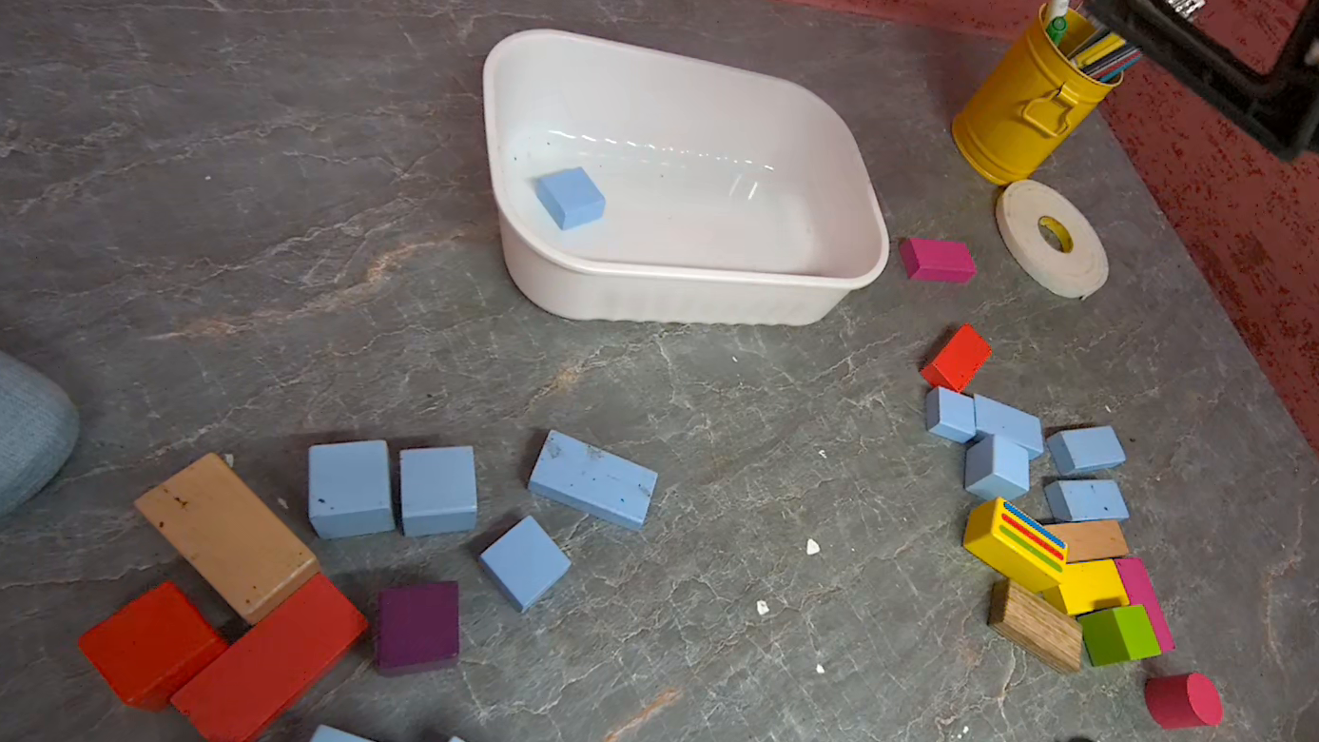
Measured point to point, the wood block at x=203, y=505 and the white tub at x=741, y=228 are 33.7 centimetres apart.
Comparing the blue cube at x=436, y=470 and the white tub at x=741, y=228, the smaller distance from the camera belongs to the blue cube.
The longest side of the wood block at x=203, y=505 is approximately 6.2 centimetres.
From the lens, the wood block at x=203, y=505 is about 24.7 centimetres away.
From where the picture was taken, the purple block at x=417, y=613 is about 26.0 centimetres away.
